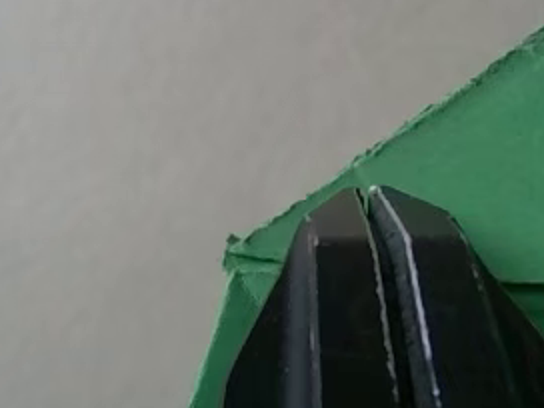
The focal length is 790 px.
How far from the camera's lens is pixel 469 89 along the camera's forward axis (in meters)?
0.10

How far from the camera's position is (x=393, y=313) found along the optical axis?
0.230ft

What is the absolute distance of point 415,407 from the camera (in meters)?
0.06

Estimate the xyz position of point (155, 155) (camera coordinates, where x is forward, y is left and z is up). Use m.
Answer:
(0.115, 0.017, 0.007)

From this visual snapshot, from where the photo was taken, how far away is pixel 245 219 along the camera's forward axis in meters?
0.11

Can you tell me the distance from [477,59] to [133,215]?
0.173ft

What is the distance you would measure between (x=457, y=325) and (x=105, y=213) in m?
0.06

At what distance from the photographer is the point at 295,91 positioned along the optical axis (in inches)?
4.51

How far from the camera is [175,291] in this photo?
0.11 m

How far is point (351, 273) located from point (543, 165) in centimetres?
4.0

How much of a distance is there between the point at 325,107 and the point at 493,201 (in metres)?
0.03

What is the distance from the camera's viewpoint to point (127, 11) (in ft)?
0.41

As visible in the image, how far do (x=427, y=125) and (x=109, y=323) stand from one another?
2.00 inches

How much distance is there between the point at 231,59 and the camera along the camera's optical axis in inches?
4.68

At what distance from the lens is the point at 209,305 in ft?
0.34

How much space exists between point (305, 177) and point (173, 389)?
0.03 m

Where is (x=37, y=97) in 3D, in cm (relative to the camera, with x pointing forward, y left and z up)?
(12.4, 3.7, 1.7)

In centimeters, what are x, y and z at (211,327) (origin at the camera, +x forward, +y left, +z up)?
(10.4, 0.8, -1.6)
